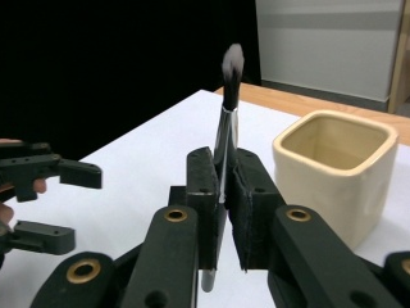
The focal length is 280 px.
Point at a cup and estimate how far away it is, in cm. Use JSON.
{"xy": [336, 173], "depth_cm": 20.3}
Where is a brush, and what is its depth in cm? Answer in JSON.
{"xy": [225, 136], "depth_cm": 9.3}
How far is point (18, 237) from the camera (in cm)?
19.1
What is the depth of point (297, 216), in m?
0.07
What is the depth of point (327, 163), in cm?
30.0
